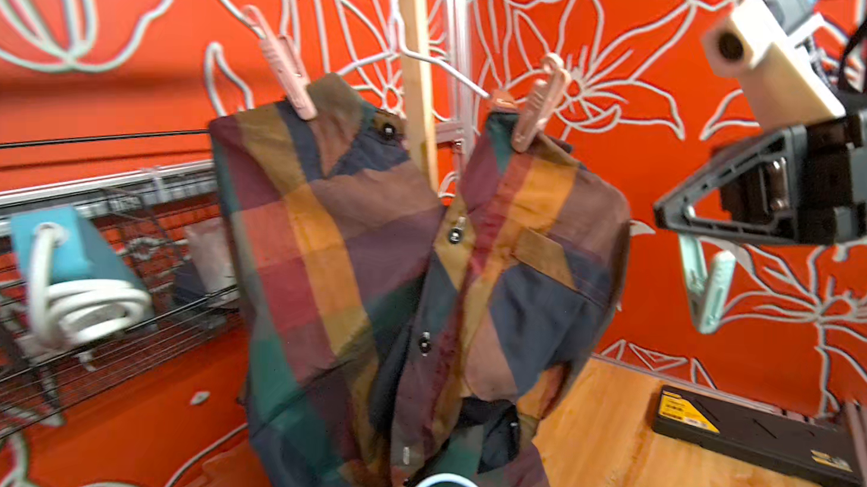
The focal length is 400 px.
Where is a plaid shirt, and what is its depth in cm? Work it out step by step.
Pixel: (427, 317)
Edges: (247, 322), (615, 306)
Size in pixels = √((615 - 247)² + (322 - 306)²) = 368 px
Actual size ≈ 28.9 cm
Depth = focal length · actual size / size in pixels = 400 · 28.9 / 368 = 31.4 cm
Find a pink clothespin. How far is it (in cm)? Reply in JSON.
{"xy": [277, 47], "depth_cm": 30.2}
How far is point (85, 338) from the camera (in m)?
0.25
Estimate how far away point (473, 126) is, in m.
0.83
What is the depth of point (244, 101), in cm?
49.0
